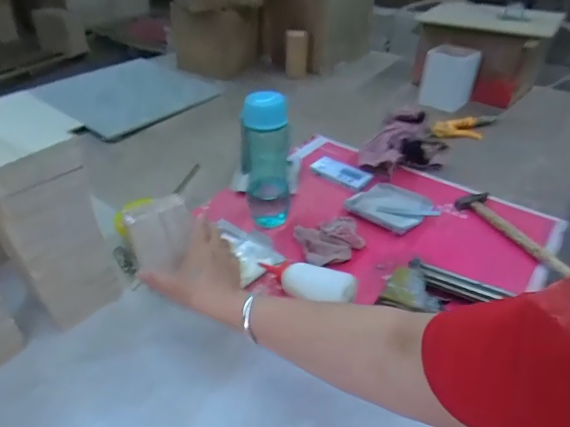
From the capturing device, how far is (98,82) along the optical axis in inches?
50.20

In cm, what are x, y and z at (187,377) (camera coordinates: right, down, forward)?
(-11.4, 19.1, 48.7)

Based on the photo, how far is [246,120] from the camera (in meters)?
0.646

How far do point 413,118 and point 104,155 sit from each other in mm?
743

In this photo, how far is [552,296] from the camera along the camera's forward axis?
0.767ft

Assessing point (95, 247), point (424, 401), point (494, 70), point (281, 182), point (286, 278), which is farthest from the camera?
point (494, 70)

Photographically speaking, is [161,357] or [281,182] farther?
[281,182]

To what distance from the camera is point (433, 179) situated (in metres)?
0.894

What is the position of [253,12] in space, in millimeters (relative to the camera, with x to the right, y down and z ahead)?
(-99, -624, 1292)

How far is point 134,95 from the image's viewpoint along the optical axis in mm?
1319

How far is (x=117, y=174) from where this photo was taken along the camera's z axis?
92.8 cm

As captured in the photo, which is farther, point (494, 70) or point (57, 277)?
point (494, 70)

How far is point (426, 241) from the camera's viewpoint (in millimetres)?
726

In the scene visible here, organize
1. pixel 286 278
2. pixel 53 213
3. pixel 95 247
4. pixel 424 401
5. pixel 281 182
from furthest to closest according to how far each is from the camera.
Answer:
pixel 281 182 > pixel 286 278 > pixel 95 247 > pixel 53 213 > pixel 424 401

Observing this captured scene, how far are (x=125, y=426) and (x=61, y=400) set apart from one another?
8.6cm

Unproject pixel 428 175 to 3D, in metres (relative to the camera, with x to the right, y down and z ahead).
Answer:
(0.311, -0.083, 0.904)

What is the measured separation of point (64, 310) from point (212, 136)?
1.972 ft

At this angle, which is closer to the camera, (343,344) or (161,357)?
(343,344)

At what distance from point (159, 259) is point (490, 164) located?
90.6 cm

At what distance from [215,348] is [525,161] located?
104.7 cm

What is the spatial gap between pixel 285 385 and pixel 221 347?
0.090 metres

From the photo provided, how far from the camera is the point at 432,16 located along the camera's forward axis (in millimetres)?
1368

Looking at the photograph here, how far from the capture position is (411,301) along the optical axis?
1.756ft
